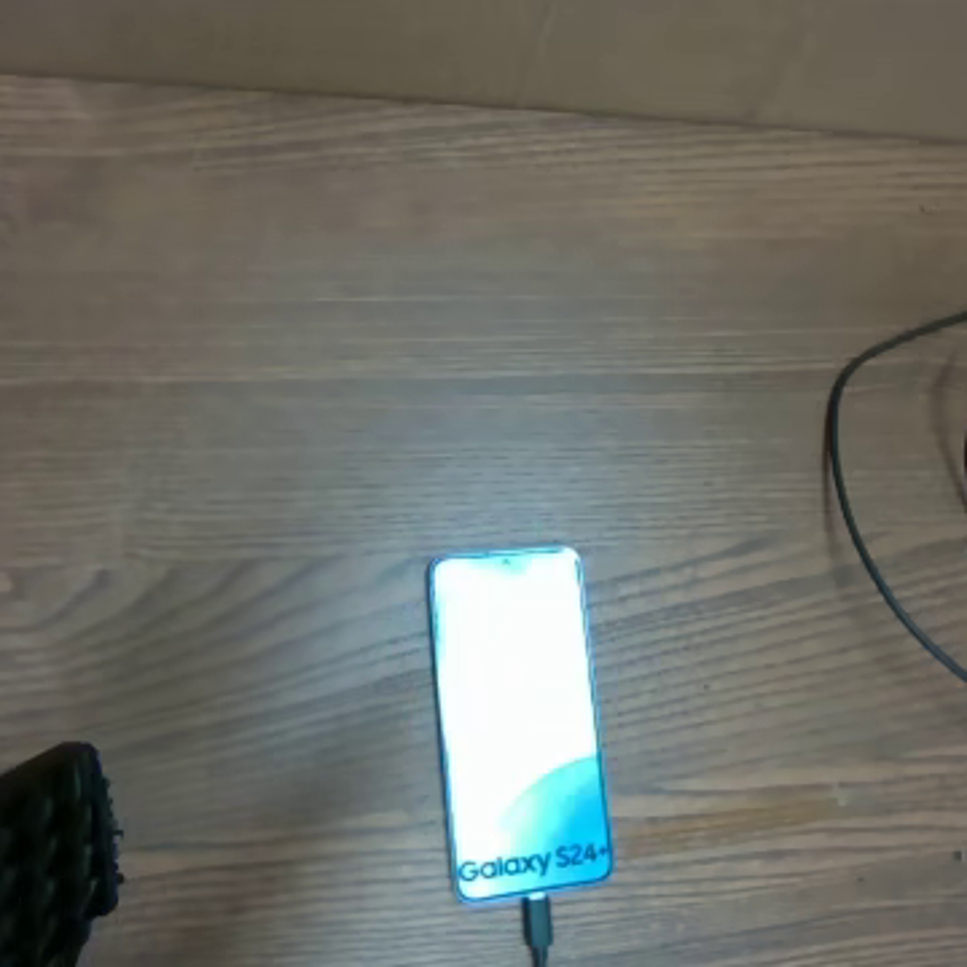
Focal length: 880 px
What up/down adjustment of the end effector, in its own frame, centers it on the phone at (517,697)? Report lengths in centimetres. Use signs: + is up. -20.1
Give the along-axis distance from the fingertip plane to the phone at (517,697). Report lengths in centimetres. 25.8
